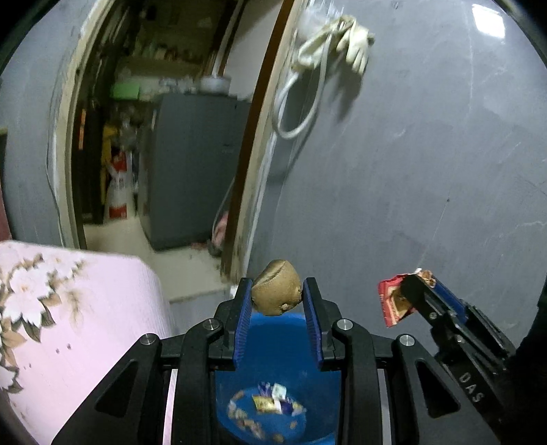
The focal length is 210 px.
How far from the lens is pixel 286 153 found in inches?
32.00

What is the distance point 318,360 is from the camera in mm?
62

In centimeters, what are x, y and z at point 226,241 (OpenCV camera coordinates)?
(-22.5, 9.1, 99.8)

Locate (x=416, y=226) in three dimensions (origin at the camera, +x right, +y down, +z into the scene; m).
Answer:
(0.383, 0.006, 0.473)

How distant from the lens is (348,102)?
0.60m

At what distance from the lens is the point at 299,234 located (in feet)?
2.70

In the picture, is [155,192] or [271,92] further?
[155,192]

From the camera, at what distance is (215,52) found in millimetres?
1352

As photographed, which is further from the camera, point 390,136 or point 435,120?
point 390,136

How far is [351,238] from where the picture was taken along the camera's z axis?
2.107 feet

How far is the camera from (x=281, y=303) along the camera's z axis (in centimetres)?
10.8

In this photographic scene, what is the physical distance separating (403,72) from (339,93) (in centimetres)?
25.0

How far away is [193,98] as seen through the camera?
815 millimetres

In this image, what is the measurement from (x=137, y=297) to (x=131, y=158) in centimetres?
142.5

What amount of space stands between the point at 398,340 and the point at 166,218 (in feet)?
3.74

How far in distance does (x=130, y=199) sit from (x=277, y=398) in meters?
1.51

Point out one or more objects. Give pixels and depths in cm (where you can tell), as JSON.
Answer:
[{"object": "grey wall", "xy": [429, 170], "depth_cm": 43.0}, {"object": "blue bin", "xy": [274, 388], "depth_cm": 42.1}, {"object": "red wrapper", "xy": [391, 301]}]

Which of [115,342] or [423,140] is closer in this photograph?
[115,342]
